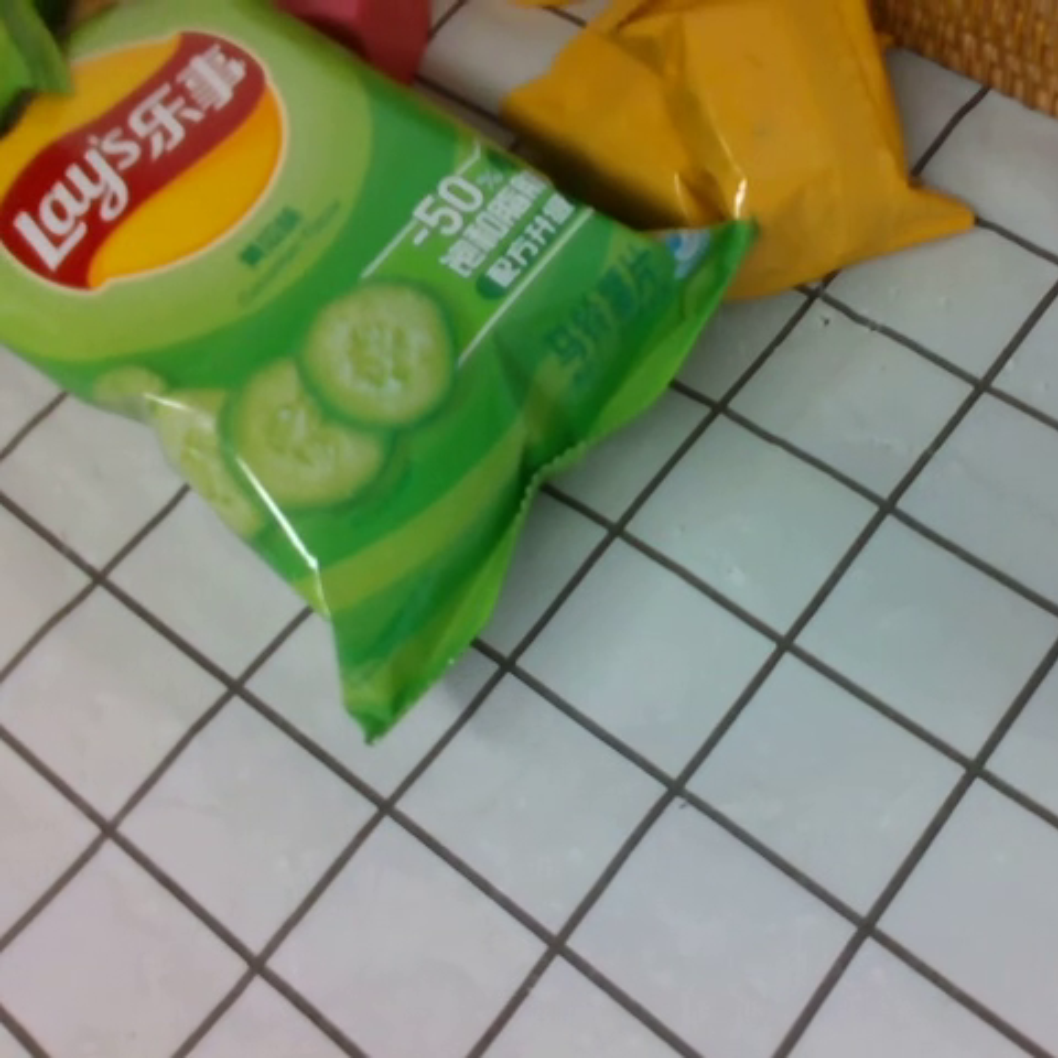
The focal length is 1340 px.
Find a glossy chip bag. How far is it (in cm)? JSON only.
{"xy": [364, 329], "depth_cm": 27.8}
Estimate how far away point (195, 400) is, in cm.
27.7
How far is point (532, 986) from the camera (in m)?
0.27
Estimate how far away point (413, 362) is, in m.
0.28
